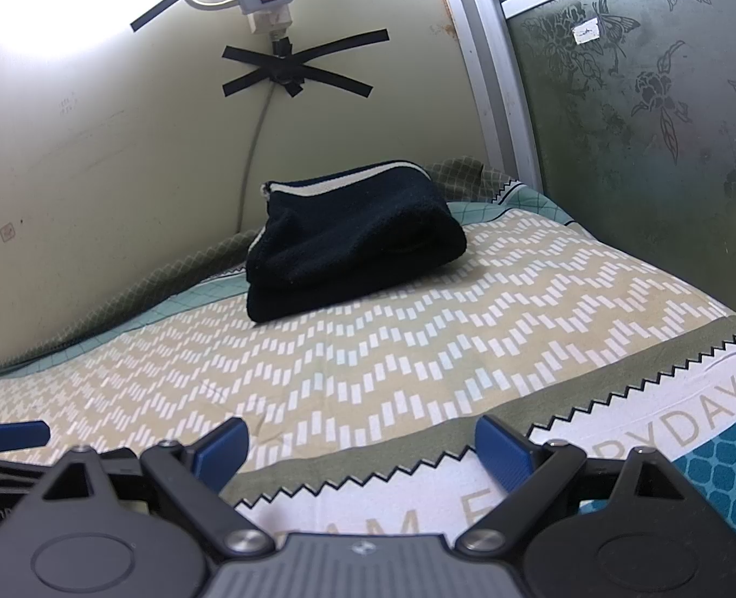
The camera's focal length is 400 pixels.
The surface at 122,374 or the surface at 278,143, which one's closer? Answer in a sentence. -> The nearer to the camera, of the surface at 278,143 and the surface at 122,374, is the surface at 122,374.
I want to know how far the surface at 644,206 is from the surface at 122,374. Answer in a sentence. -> Measured in 3D, the distance from the surface at 644,206 to the surface at 122,374 is 0.511 m.
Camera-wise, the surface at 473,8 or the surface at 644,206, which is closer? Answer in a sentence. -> Comparing the surface at 473,8 and the surface at 644,206, the smaller distance from the camera belongs to the surface at 644,206.
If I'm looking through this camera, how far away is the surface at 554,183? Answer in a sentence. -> The range from the camera to the surface at 554,183 is 0.451 m.
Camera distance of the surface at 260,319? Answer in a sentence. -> The surface at 260,319 is at a depth of 0.326 m.
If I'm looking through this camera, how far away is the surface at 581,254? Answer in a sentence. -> In camera coordinates, the surface at 581,254 has a depth of 0.279 m.
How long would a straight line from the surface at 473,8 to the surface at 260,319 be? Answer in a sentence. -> As the crow flies, the surface at 473,8 to the surface at 260,319 is 0.474 m.
